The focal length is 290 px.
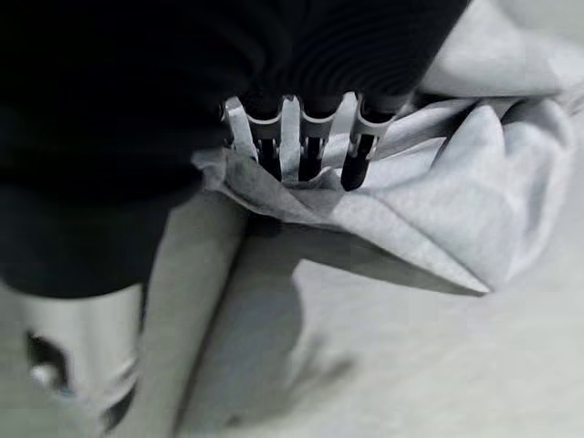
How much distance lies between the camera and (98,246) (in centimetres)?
6.4

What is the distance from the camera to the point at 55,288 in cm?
6.8

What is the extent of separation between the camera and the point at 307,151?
0.535ft

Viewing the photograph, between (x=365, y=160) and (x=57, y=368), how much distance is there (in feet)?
0.486

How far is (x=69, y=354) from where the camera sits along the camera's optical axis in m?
0.078

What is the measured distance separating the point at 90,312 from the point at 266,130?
11.1cm

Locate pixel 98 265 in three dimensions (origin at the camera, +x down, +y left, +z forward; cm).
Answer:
(0.8, 4.2, 6.7)

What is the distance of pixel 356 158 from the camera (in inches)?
5.92

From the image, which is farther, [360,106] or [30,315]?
[360,106]

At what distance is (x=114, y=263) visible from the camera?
0.228 ft

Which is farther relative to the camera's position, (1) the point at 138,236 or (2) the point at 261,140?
(2) the point at 261,140

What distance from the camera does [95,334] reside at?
0.077 m

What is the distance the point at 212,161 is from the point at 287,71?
0.034 metres

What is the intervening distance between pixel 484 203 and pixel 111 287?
0.177m

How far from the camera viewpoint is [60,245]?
0.061 meters

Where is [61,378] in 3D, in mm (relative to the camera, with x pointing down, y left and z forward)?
(41, 61, 81)

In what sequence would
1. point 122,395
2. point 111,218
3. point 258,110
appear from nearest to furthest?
point 111,218, point 122,395, point 258,110

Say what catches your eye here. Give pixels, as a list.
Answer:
- cloth (438, 210)
